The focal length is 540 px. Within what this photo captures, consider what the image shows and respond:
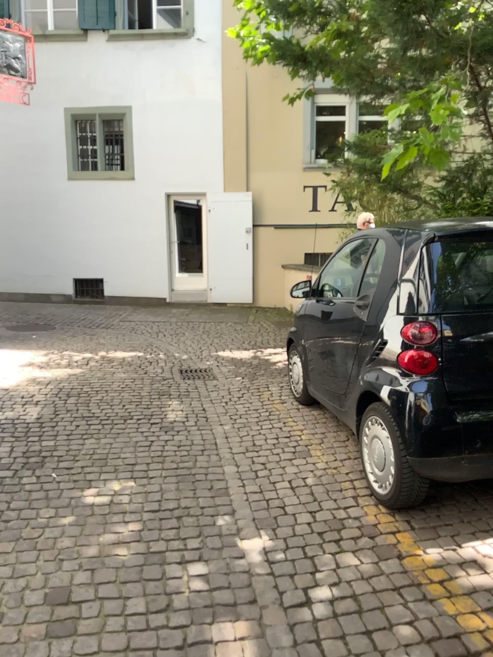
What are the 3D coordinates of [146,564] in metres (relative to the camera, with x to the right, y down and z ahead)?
(-0.45, 1.07, 2.42)

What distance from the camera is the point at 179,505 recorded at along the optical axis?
297 centimetres

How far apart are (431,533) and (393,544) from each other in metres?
0.22

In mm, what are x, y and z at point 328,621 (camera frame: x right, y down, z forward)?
(312, 1135, 2074)

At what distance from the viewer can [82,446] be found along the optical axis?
3.74 meters

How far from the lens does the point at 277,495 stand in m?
3.10

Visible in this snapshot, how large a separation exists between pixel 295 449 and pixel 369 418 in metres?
0.83

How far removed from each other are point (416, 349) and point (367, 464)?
0.79 meters

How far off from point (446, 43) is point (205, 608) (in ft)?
13.7

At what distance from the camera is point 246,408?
4637mm

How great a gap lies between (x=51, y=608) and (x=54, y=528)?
603 millimetres

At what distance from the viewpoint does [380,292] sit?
3135 millimetres

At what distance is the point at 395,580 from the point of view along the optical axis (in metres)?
2.30

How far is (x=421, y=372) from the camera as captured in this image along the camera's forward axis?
2.65 metres

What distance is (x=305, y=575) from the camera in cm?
236

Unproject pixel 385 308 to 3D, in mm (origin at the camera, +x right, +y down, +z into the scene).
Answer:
(788, -106, 3082)

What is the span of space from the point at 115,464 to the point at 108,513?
63 centimetres

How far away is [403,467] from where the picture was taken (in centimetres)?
273
